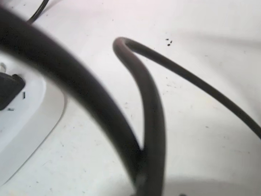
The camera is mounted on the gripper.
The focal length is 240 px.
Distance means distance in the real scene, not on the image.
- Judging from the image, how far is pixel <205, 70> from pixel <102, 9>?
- around 13.8 cm
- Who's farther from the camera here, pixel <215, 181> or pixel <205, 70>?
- pixel <205, 70>
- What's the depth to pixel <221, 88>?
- around 17.9 cm
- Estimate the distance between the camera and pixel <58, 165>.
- around 20.6 cm
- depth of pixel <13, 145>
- around 20.0 cm
